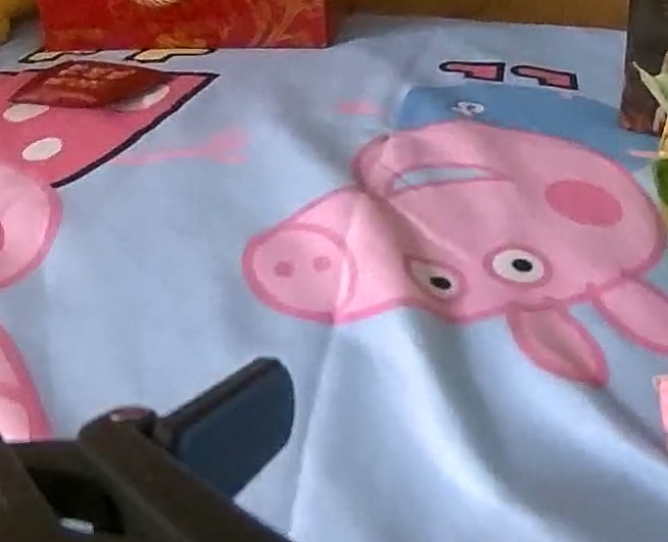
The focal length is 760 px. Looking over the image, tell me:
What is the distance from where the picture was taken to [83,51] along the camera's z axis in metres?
0.48

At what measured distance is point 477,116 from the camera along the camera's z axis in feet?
1.15

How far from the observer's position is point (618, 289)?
0.785 ft

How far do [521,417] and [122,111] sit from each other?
0.27m

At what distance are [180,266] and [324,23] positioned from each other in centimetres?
23.3

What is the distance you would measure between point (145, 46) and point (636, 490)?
405 mm

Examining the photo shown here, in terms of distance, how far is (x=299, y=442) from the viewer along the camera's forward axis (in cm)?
20.4

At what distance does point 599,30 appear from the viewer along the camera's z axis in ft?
1.49

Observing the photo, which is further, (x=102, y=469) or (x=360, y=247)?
(x=360, y=247)

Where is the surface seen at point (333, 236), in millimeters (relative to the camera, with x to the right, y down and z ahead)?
(0, -12, 274)

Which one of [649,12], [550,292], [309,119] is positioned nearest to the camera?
[550,292]

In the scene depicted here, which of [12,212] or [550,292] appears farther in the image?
[12,212]

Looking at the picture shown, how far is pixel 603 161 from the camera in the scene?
0.31 m

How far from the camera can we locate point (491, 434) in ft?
0.64

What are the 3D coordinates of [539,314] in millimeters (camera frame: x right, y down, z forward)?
(64, 14, 234)

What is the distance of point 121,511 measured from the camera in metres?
0.09

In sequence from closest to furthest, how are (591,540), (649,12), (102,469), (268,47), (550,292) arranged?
1. (102,469)
2. (591,540)
3. (550,292)
4. (649,12)
5. (268,47)

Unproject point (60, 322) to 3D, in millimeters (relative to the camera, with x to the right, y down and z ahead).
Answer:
(-95, 19, 250)

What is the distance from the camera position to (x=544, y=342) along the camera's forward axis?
8.65 inches

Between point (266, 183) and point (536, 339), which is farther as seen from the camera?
point (266, 183)

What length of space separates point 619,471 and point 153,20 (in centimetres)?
39.2

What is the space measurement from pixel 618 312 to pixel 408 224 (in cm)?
8.6

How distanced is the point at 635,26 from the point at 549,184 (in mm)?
86
